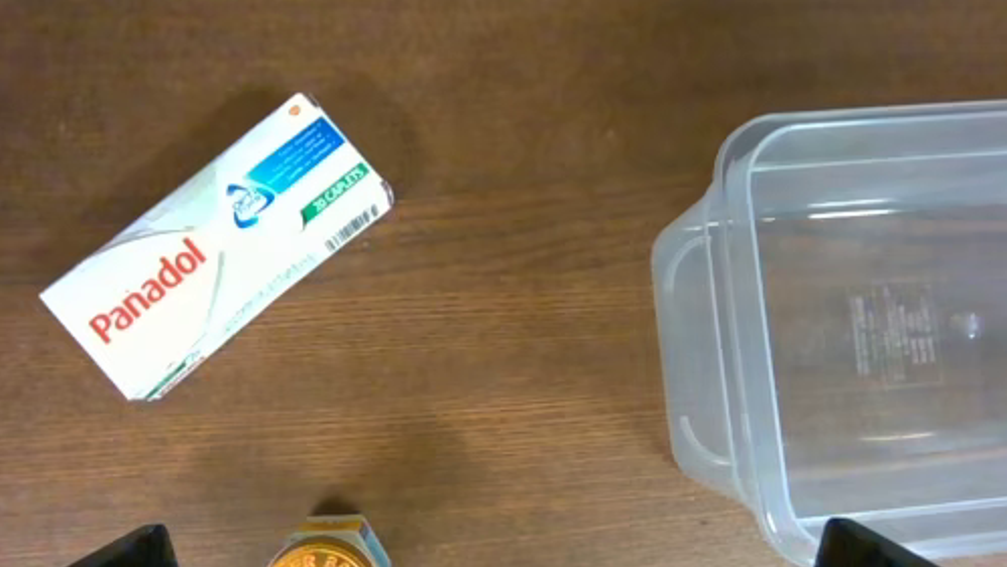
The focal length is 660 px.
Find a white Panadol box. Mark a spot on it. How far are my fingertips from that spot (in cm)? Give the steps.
Where the fingertips would meet: pixel (496, 558), depth ≈ 9.5 cm
White Panadol box: pixel (180, 281), depth ≈ 23.3 cm
Forward = object depth - fingertip depth = 23.3 - 9.5 = 13.8 cm
Right of the fingertips ≈ -11.4 cm
Down from the fingertips ≈ -5.0 cm
Total distance = sqrt(forward^2 + right^2 + down^2) = sqrt(13.8^2 + (-11.4)^2 + (-5.0)^2) = 18.6 cm
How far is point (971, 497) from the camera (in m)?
0.295
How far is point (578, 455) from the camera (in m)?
0.275
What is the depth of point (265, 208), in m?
0.238
